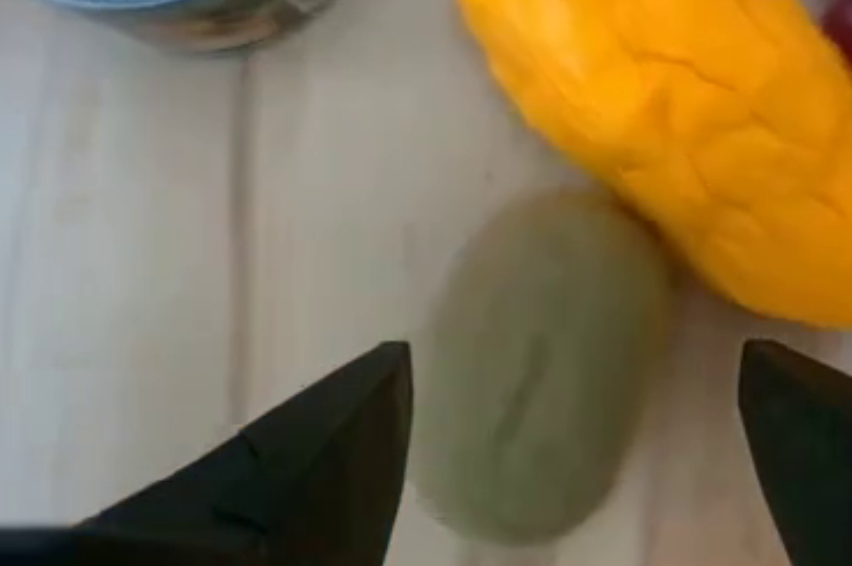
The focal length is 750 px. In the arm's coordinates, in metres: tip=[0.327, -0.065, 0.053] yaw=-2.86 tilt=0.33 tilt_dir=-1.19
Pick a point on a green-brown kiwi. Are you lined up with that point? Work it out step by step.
Green-brown kiwi: at (544, 388)
Going straight down, the gripper lands at: (574, 331)
Gap right in the image: about -0.006 m
Gap up in the image: about -0.010 m
Image right, in the arm's axes = (cos(yaw), sin(yaw)) = (cos(-2.86), sin(-2.86)) = (-0.961, -0.278)
Image up, in the arm's axes = (-sin(yaw), cos(yaw)) = (0.278, -0.961)
Move = gap right * image right + gap up * image up = -0.006 * (-0.961, -0.278) + (-0.010) * (0.278, -0.961) = (0.003, 0.011) m
New position = tip + move = (0.327, -0.065) + (0.003, 0.011) = (0.330, -0.054) m
Length of the move = sqrt(0.003^2 + 0.011^2) = 0.011 m
Lined up (within 0.02 m)? 0.011 < 0.02, so yes
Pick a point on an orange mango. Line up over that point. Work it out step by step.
Orange mango: at (697, 91)
Going straight down, the gripper lands at: (574, 331)
Gap right in the image: about 0.020 m
Gap up in the image: about 0.043 m
Image right, in the arm's axes = (cos(yaw), sin(yaw)) = (cos(-2.86), sin(-2.86)) = (-0.961, -0.278)
Image up, in the arm's axes = (-sin(yaw), cos(yaw)) = (0.278, -0.961)
Move = gap right * image right + gap up * image up = 0.020 * (-0.961, -0.278) + 0.043 * (0.278, -0.961) = (-0.007, -0.047) m
New position = tip + move = (0.327, -0.065) + (-0.007, -0.047) = (0.320, -0.112) m
Length of the move = sqrt((-0.007)^2 + (-0.047)^2) = 0.048 m
Lined up before the move (within 0.02 m)? 0.048 >= 0.02, so no
